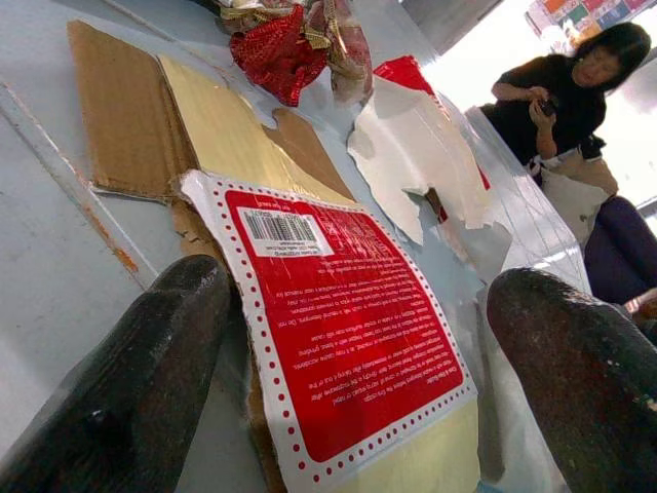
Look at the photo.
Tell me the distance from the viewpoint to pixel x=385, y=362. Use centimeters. Around 12.6 centimeters.
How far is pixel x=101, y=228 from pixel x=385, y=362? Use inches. I get 3.4 inches.
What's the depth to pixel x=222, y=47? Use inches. Its depth is about 7.1 inches.
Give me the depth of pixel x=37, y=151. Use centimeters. I'd say 9.5 centimeters.
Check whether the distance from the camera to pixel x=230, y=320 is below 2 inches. No.
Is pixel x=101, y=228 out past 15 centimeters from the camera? No.
